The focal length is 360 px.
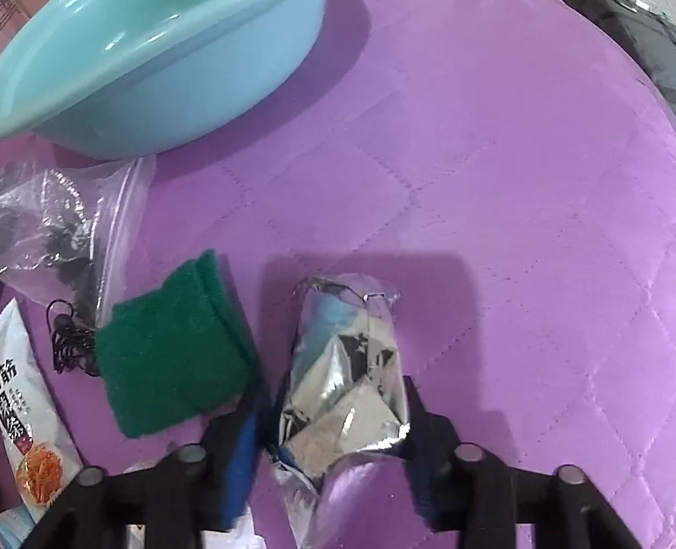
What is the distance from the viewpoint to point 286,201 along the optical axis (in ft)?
0.552

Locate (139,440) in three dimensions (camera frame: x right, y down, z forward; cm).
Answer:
(-9.7, 8.0, 13.9)

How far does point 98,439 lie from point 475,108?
0.275 metres

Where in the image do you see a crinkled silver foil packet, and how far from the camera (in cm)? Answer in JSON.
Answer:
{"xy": [347, 385], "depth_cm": 9.4}

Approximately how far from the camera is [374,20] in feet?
0.699

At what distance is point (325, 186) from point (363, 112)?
0.054m

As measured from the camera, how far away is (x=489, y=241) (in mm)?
149

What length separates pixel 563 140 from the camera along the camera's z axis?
0.163m

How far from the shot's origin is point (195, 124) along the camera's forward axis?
0.532 ft

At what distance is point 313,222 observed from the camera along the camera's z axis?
0.163 metres

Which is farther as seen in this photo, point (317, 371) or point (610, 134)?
point (610, 134)

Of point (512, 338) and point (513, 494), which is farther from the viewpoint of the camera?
point (512, 338)

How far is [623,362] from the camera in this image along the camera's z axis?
0.123 metres

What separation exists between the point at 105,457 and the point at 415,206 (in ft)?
0.664

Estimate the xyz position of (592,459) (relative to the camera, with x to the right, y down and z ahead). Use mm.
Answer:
(115, 81, 112)

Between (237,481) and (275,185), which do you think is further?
(275,185)

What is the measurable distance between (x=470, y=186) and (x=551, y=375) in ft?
0.312

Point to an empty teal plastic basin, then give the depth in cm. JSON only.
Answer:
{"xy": [154, 85], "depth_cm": 11.8}

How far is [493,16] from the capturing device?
20.7cm
